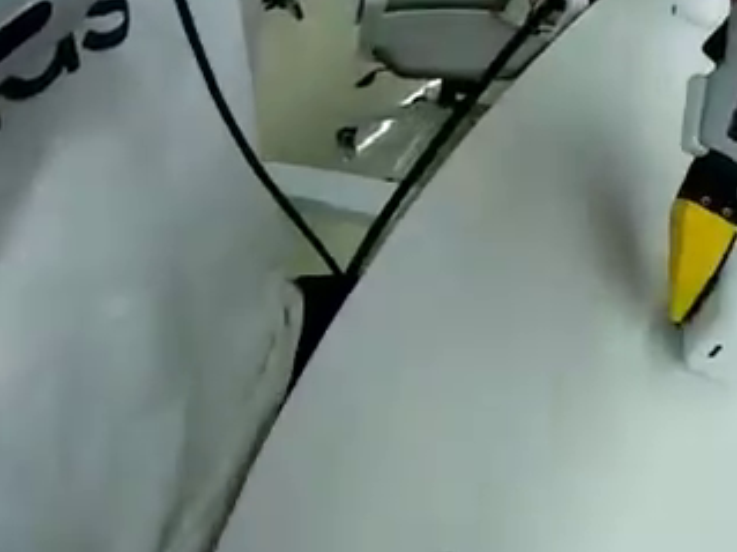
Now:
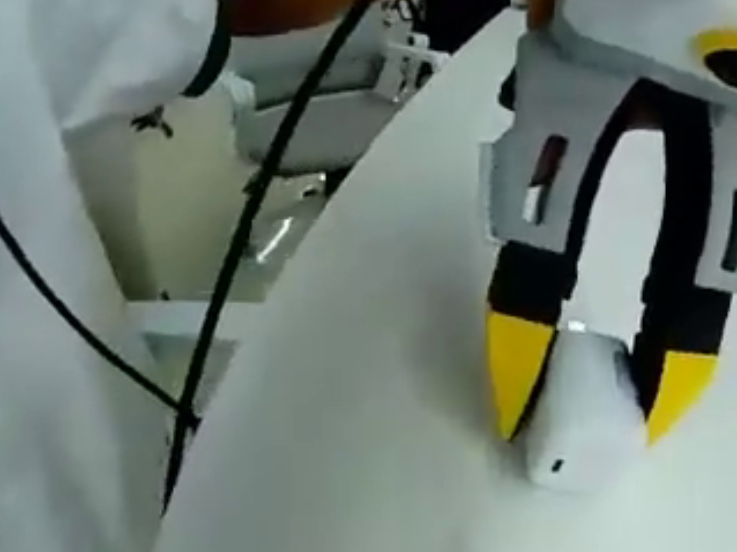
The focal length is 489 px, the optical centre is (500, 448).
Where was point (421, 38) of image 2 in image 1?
out of view
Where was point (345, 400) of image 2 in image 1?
[520, 258]
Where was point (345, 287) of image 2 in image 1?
[519, 166]
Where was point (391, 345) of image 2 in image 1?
[563, 223]
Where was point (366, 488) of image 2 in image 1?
[536, 335]
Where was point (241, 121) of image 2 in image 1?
[368, 19]
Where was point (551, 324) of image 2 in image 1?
[734, 224]
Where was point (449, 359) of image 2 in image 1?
[614, 248]
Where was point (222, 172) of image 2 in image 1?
[342, 63]
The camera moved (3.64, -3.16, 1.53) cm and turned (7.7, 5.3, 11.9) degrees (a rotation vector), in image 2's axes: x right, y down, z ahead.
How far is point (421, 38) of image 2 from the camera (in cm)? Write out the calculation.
Match in image 1: out of view, so can't triangulate
Estimated depth ≈ 120.6 cm
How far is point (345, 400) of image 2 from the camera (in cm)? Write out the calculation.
Match in image 1: (520, 258)
Lens distortion: too large to triangulate
Estimated depth ≈ 18.0 cm
